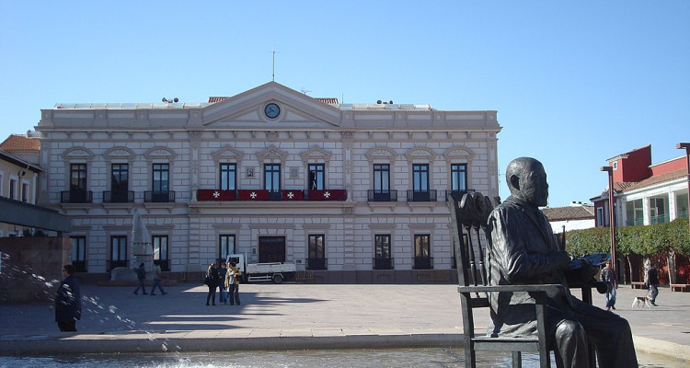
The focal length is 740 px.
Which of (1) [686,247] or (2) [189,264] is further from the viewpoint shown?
(2) [189,264]

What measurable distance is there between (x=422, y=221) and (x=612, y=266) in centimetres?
2000

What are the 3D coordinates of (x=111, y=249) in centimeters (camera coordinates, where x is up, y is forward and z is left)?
(-417, 4675, 1478)

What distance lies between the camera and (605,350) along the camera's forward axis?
5.43m

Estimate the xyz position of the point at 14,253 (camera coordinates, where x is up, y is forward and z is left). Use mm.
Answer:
(-2343, 24891, 11156)

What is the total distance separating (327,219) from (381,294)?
16.9 metres

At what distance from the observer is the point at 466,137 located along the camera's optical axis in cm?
4828

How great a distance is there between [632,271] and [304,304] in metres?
30.4

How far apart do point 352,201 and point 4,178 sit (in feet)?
67.2

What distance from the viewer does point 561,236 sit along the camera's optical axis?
670 centimetres

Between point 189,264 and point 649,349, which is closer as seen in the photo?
point 649,349

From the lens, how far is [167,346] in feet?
32.4

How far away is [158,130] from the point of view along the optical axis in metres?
47.3

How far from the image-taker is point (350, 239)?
155 feet

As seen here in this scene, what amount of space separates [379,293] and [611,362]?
87.6ft

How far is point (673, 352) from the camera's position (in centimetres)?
891

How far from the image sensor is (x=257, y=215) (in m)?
47.2

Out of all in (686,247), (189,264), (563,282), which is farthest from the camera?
(189,264)

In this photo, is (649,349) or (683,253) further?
(683,253)

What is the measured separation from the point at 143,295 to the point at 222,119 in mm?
19013

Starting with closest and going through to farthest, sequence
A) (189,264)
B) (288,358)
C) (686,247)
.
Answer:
(288,358) → (686,247) → (189,264)

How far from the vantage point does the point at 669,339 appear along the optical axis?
10.1 m

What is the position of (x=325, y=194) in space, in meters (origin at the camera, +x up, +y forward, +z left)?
(-0.68, 47.12, 1.26)
